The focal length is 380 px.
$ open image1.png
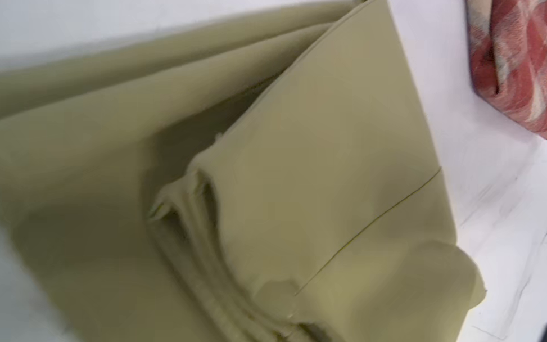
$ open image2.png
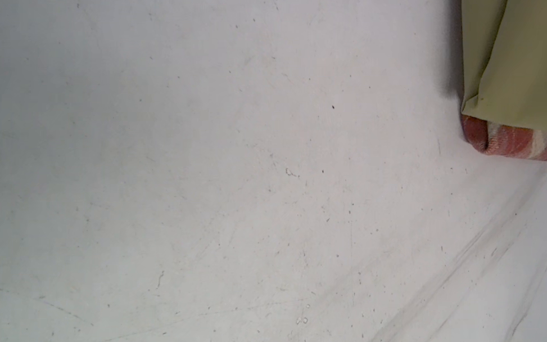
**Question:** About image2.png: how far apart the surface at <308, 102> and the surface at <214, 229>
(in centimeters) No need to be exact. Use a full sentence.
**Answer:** Going straight from the surface at <308, 102> to the surface at <214, 229> covers 10 centimeters.

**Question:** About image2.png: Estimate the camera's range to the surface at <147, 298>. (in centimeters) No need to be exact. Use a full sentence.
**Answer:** The distance from the camera to the surface at <147, 298> is 18 centimeters.

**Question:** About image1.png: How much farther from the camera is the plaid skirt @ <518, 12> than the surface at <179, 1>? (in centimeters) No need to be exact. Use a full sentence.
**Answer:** From the camera, the plaid skirt @ <518, 12> is more distant than the surface at <179, 1> by 20 centimeters.

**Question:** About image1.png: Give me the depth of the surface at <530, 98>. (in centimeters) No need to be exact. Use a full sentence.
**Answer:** In camera coordinates, the surface at <530, 98> has a depth of 38 centimeters.

